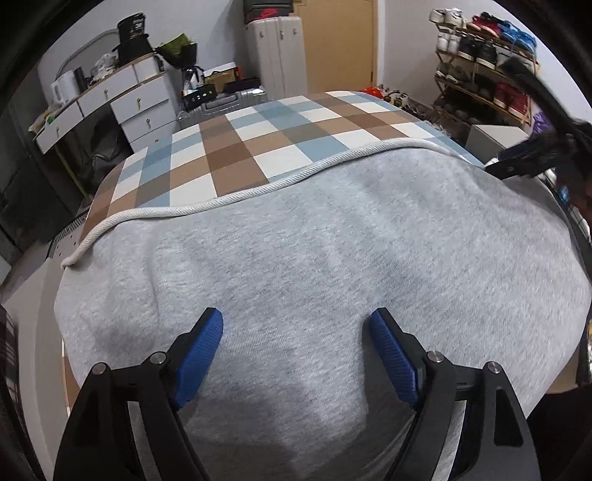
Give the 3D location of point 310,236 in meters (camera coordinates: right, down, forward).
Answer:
(0.009, -0.012, 0.140)

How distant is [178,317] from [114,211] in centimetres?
29.1

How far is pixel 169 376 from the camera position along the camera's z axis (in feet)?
0.208

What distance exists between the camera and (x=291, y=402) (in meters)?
0.088

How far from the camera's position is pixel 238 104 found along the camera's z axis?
35.90 inches

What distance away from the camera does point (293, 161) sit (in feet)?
0.910

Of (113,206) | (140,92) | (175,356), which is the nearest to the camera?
(175,356)

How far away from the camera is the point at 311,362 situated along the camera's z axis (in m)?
0.099

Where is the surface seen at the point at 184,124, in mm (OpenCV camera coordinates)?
(-539, -632, 886)

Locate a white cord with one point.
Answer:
[229, 199]

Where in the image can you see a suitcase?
[222, 102]

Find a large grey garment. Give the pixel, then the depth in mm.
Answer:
[315, 259], 131 mm

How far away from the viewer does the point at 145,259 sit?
138mm

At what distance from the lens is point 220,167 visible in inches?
11.33

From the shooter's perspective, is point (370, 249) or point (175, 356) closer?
point (175, 356)

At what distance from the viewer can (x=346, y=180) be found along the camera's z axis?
16.9 cm

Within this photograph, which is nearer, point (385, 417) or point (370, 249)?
point (385, 417)

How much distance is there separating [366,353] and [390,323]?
0.066ft

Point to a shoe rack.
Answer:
(485, 70)

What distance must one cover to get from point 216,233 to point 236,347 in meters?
0.076

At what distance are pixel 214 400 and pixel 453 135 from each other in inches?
59.43
